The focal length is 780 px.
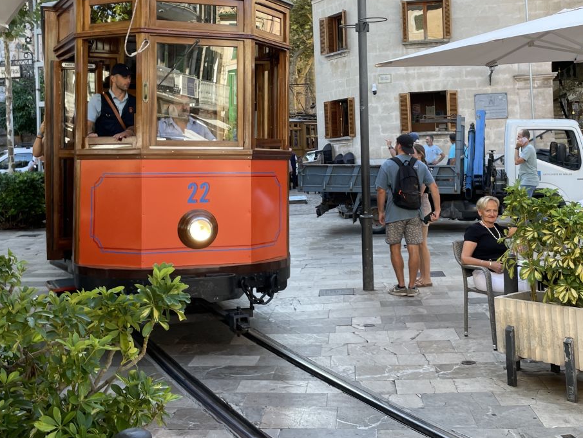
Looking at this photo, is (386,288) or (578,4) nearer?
(386,288)

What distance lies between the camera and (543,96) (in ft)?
68.7

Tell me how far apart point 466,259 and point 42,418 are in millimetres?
4942

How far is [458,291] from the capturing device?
902 centimetres

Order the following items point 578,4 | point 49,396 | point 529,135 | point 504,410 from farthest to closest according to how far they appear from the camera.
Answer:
point 578,4 > point 529,135 > point 504,410 > point 49,396

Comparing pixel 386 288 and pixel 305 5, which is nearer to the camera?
pixel 386 288

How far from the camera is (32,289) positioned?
300 cm

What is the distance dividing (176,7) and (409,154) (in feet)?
11.6

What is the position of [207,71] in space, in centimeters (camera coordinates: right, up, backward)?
(-68, 119, -628)

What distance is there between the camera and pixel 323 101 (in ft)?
78.7

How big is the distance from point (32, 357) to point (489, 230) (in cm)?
490

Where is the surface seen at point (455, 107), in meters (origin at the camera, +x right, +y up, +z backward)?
(4.53, 3.08, -21.36)

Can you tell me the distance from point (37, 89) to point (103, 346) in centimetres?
3035

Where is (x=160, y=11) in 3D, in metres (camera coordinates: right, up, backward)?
(-1.03, 1.63, -6.10)

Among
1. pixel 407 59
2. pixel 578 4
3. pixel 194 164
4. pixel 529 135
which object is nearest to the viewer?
pixel 194 164

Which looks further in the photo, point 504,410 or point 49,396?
point 504,410

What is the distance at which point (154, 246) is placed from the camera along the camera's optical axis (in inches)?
240

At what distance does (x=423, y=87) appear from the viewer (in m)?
21.7

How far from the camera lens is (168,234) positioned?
613 cm

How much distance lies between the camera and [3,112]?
40.2 m

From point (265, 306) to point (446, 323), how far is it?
218 cm

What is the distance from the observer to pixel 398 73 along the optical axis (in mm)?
21810

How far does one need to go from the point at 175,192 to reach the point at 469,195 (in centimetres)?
936
